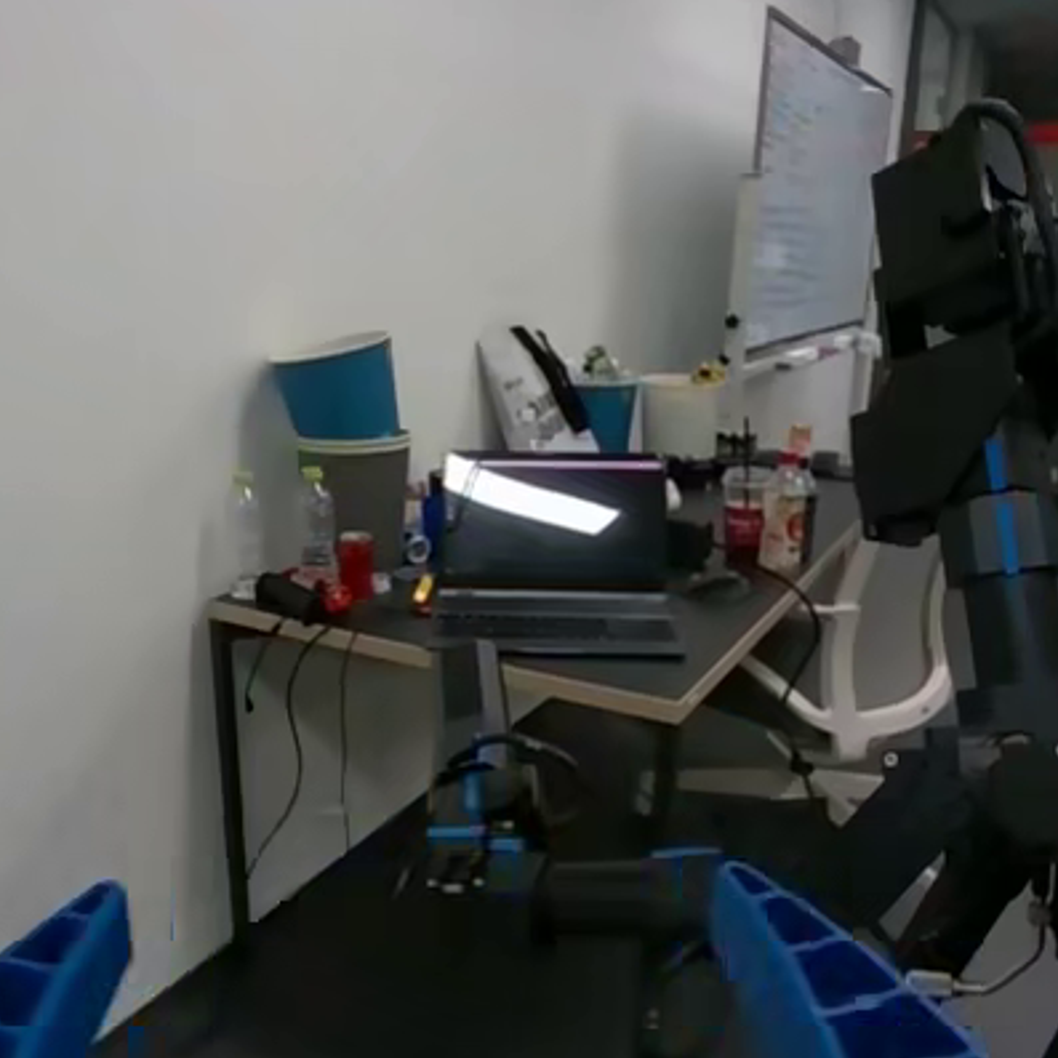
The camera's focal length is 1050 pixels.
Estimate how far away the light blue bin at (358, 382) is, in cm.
172.4
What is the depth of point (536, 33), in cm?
228.5
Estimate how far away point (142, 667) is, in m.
1.602
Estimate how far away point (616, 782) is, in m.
2.288
